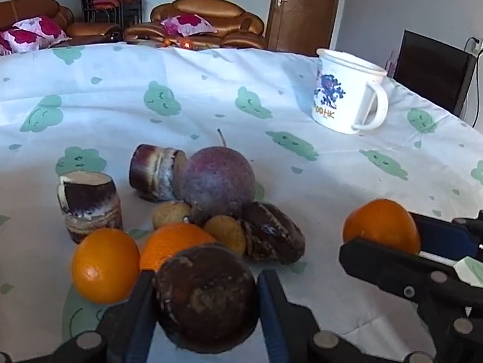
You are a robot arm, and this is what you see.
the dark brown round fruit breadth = 3.4 cm
